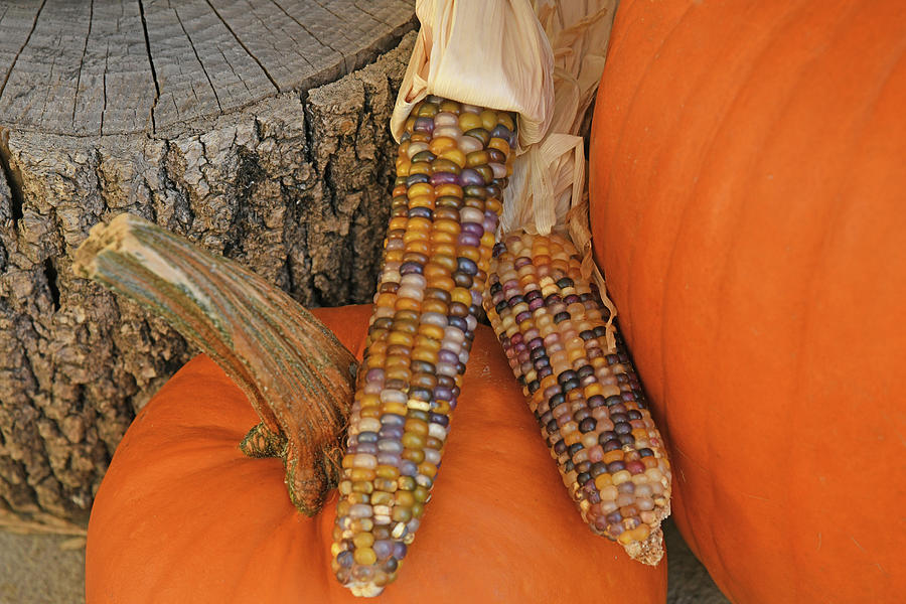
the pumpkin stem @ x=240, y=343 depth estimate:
0.436m
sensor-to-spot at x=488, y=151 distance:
0.492m
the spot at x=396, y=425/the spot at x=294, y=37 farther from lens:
the spot at x=294, y=37
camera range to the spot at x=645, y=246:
0.478m
